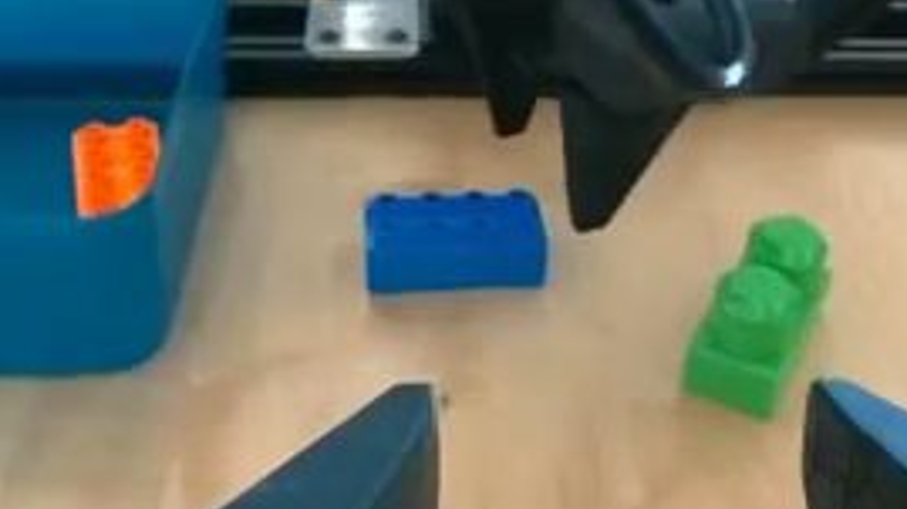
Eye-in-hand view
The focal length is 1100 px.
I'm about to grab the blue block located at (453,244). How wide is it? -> 3.4 cm
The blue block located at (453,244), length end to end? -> 6.2 cm
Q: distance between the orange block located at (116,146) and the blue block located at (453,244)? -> 13.6 cm
